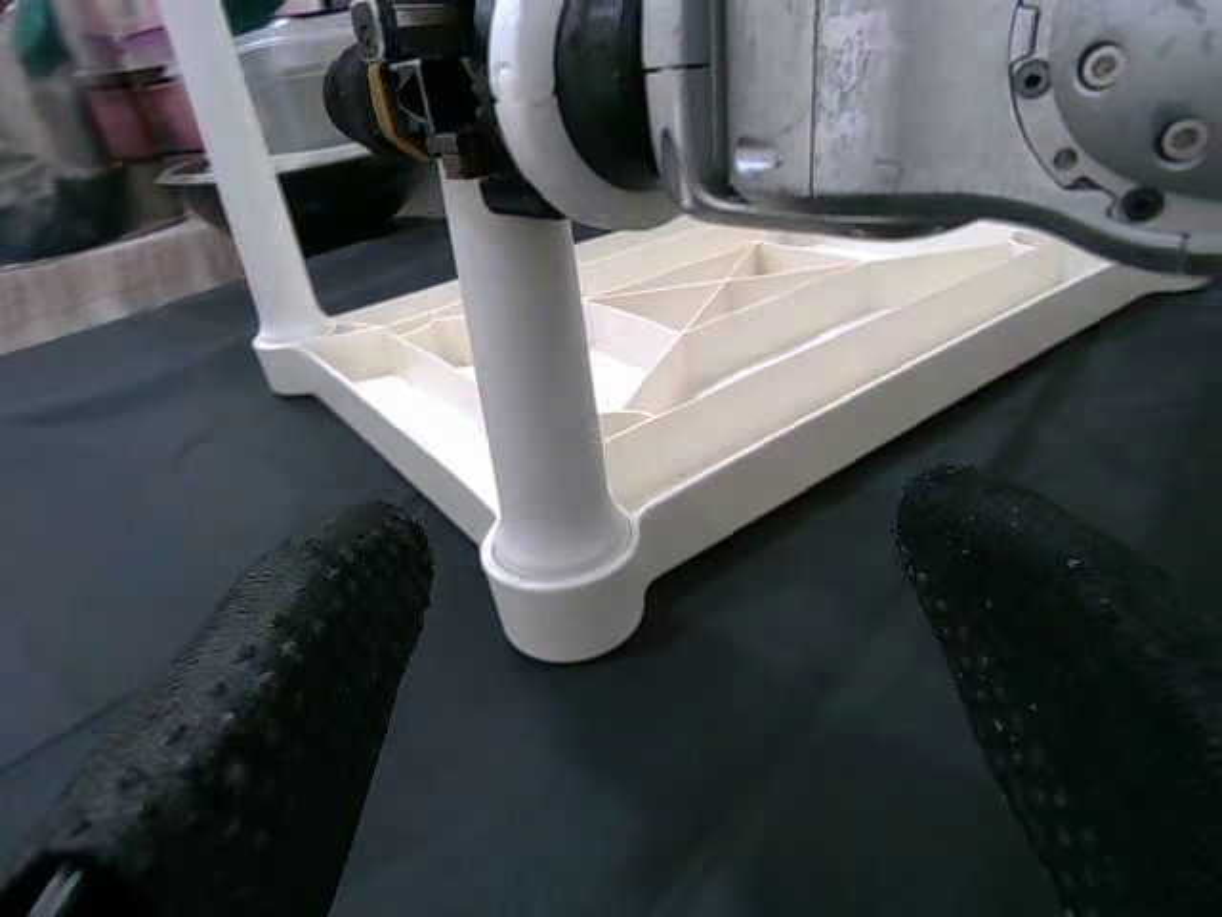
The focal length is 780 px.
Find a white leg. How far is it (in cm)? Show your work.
Pixel: (291, 316)
Opposite edges: (215, 174), (270, 158)
Size in the image = sqrt((270 - 215)**2 + (174 - 158)**2) = 57 px
Real size ~ 3.2 cm
Depth = focal length * real size / size in the image = 780 * 3.2 / 57 = 43.8 cm
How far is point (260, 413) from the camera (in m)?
0.468
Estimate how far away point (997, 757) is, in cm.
8.2
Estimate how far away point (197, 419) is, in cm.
46.9
